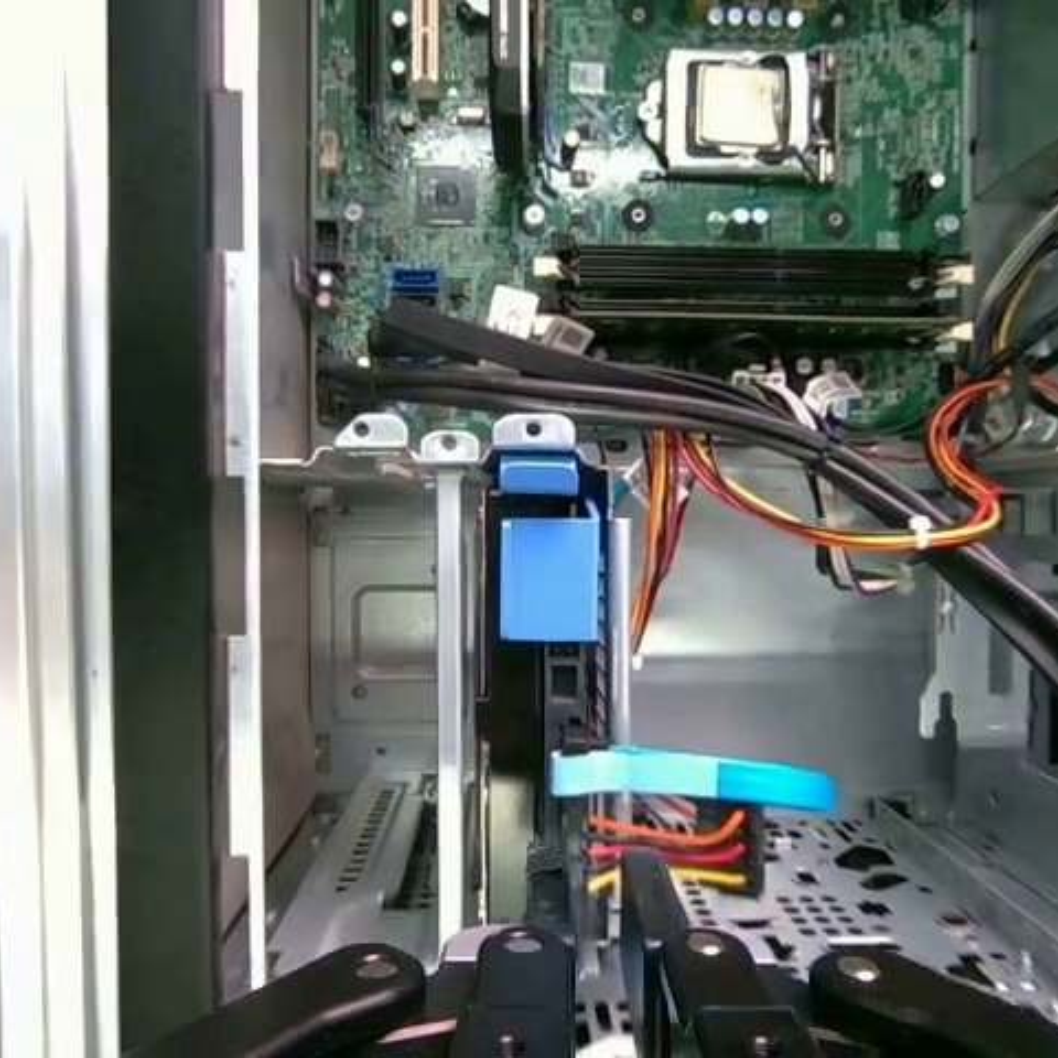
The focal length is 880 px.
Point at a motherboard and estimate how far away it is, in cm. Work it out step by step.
Location: (717, 188)
Opposite edges: (312, 197), (962, 217)
Size in pixels = √((962 − 312)² + (217 − 197)²) = 650 px
Physical size ≈ 24.4 cm
Distance from the camera = focal length × physical size ÷ size in pixels = 880 × 24.4 ÷ 650 = 33.0 cm
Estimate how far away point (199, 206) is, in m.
0.16
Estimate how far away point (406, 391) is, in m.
0.27
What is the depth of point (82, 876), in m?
0.34
